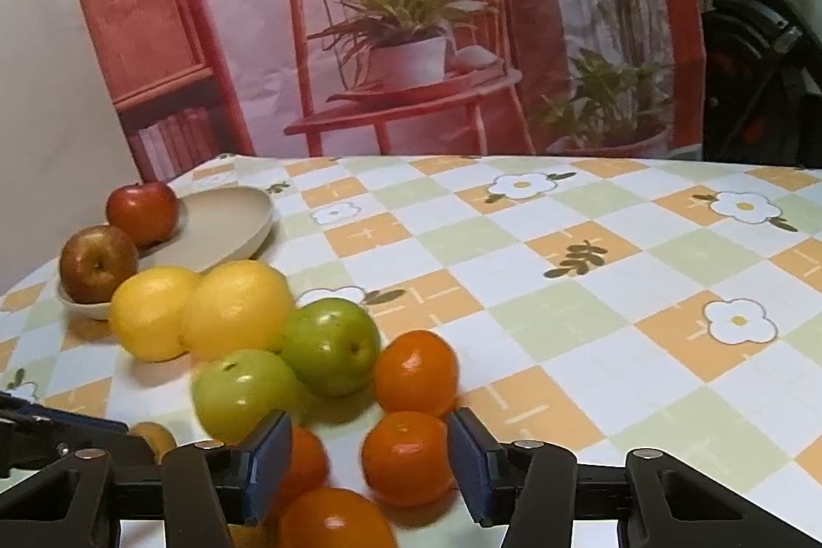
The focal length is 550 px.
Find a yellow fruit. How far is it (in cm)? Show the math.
Position in the image: (149, 300)
Opposite edges: (141, 361), (160, 266)
Size in pixels = √((160 - 141)² + (361 - 266)²) = 97 px
Real size ≈ 5.6 cm
Depth = focal length × real size / size in pixels = 550 × 5.6 / 97 = 31.8 cm
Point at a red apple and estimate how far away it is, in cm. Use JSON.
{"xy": [97, 258], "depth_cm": 36.6}
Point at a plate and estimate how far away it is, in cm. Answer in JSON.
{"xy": [226, 225], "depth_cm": 46.4}
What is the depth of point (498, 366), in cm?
25.0
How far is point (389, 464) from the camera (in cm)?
18.4
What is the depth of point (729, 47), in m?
0.978
